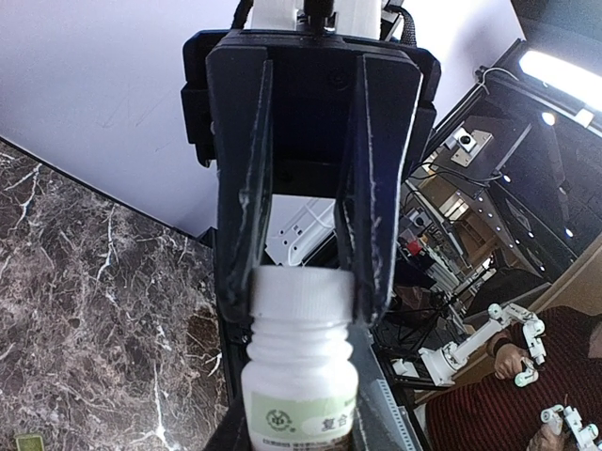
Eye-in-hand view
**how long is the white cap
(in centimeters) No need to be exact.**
2 centimeters.

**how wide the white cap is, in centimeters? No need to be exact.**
1 centimeter.

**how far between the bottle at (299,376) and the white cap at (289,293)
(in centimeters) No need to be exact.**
2 centimeters.

